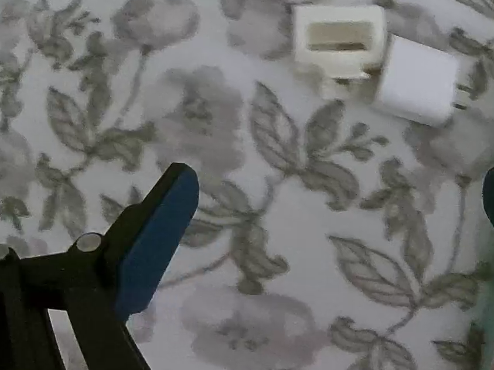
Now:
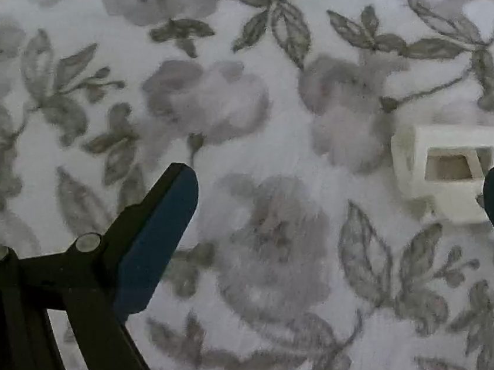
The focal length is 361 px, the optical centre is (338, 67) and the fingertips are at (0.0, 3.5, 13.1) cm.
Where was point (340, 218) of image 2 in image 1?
[250, 95]
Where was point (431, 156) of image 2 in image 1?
[312, 29]
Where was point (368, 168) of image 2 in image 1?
[273, 55]
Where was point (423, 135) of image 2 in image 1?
[303, 13]
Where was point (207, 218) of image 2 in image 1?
[150, 103]
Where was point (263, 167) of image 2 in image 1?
[192, 61]
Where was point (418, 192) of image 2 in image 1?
[303, 60]
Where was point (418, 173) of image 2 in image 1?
[301, 44]
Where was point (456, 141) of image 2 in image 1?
[334, 17]
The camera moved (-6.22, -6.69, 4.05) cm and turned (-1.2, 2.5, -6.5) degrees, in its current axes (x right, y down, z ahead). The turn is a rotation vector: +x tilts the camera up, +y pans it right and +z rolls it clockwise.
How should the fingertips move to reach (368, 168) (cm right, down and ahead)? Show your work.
Match in image 1: (273, 55)
Lens distortion: small
With the camera's turn undone = (273, 55) rotated by (1.2, -2.5, 6.5) degrees = (259, 39)
Parallax in y = 39 − 168 = -129 px
Pixels from centre = 39 − 67 = -28 px
Depth = (focal length × move down − pixels from centre × move ahead) ÷ parallax = (361 × (-6.69) − (-28) × 4.05) ÷ (-129) = (-2415.09 − (-113.4)) ÷ (-129) = -2301.69 ÷ (-129) = 17.8 cm
Right of the camera = (x − centre x) × depth ÷ focal length = (368 − 338) × 17.8 ÷ 361 = 1.5 cm
Down from the camera = (y − centre y) × depth ÷ focal length = (168 − 67) × 17.8 ÷ 361 = 5.0 cm
From the fingertips = (right, down, depth) − fingertips = (1.5, 5.0, 17.8) − (0.0, 3.5, 13.1) = (1.5, 1.5, 4.7) cm
Between the fingers? no
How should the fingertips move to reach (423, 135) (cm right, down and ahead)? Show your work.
Match in image 1: (303, 13)
Lens distortion: small
With the camera's turn undone = (303, 13) rotated by (1.2, -2.5, 6.5) degrees = (294, 0)
Parallax in y = 0 − 135 = -135 px
Pixels from centre = 0 − 67 = -67 px
Depth = (focal length × move down − pixels from centre × move ahead) ÷ parallax = (361 × (-6.69) − (-67) × 4.05) ÷ (-135) = (-2415.09 − (-271.35)) ÷ (-135) = -2143.74 ÷ (-135) = 15.9 cm
Right of the camera ≈ 3.9 cm
Down from the camera ≈ 3.1 cm
From the fingertips = (right, down, depth) − fingertips = (3.9, 3.1, 15.9) − (0.0, 3.5, 13.1) = (3.9, -0.4, 2.8) cm
Between the fingers? no
